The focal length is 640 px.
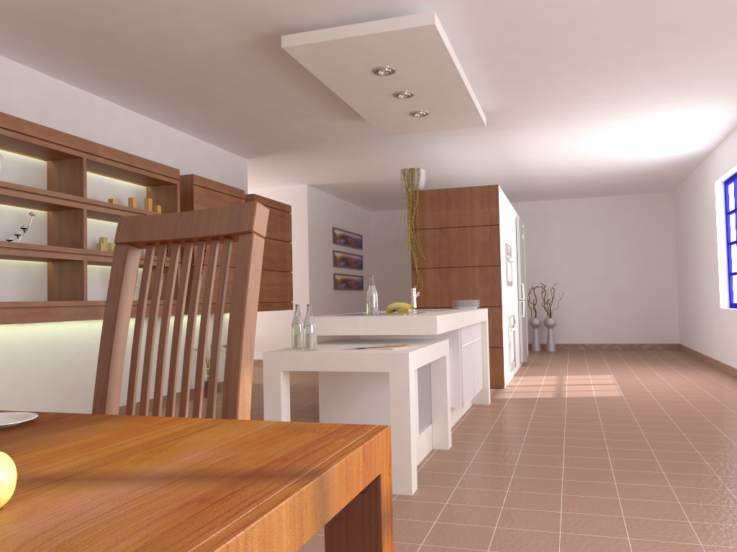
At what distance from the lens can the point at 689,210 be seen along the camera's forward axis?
8.84m

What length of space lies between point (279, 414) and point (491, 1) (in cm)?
246

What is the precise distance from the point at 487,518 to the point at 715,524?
859mm

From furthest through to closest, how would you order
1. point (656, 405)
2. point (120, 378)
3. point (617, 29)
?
point (656, 405) → point (617, 29) → point (120, 378)

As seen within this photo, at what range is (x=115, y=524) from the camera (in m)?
0.44

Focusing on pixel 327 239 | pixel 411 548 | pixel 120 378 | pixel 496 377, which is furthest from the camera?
pixel 327 239

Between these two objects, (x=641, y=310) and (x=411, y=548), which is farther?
(x=641, y=310)

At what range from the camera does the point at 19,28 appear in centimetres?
367

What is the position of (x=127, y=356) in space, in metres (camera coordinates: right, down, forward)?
(-1.93, 0.64, 5.11)

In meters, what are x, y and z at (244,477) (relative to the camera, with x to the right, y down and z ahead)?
(-0.11, 0.17, 0.55)

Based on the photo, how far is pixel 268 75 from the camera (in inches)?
178

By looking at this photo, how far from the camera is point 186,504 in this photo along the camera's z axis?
1.56 feet

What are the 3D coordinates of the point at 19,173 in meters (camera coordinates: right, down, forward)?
(-2.23, -0.65, 4.07)

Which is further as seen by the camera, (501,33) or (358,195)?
(358,195)

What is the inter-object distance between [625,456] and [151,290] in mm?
3752

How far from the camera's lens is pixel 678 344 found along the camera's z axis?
1002 centimetres

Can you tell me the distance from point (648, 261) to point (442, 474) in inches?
322

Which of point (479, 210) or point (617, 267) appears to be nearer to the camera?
point (479, 210)

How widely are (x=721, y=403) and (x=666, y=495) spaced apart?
2.74 metres

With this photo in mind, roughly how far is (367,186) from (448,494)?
6.54m

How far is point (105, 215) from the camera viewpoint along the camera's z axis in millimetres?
4545

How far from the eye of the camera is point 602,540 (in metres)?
2.31

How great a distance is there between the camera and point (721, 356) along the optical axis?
23.7 feet
